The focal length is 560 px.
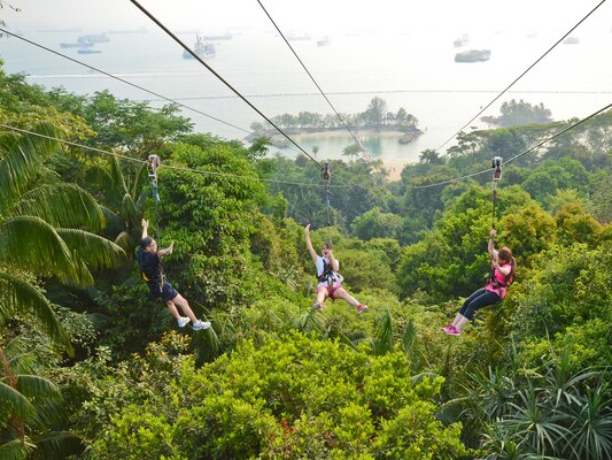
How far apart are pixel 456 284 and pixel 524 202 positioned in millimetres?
6087

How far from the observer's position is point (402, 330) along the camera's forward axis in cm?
1002

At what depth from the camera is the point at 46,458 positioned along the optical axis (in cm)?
722

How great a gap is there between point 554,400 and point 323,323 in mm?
3374

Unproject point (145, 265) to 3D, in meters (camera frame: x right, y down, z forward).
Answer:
(-1.99, 0.43, 6.92)

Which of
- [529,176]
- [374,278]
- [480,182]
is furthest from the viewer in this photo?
[480,182]

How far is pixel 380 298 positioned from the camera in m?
16.7

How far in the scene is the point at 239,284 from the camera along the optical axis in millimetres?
11811

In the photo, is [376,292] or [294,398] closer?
[294,398]

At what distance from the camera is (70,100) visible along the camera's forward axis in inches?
794

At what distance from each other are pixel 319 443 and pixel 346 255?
20.7 m

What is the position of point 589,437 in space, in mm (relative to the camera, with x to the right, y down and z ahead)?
(2928, 2140, 5761)

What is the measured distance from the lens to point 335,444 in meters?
4.91

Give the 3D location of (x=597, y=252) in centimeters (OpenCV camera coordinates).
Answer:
(415, 32, 795)

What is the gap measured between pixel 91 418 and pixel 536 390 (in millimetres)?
5399

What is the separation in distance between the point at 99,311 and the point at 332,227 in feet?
90.9

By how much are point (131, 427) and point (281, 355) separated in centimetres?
163

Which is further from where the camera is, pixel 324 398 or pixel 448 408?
pixel 448 408

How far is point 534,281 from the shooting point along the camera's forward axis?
8715 millimetres

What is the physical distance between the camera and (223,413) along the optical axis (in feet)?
16.3

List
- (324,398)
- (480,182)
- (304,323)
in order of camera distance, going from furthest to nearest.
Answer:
(480,182) → (304,323) → (324,398)

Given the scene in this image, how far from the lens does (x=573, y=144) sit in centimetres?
5084

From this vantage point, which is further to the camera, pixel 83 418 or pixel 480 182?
pixel 480 182
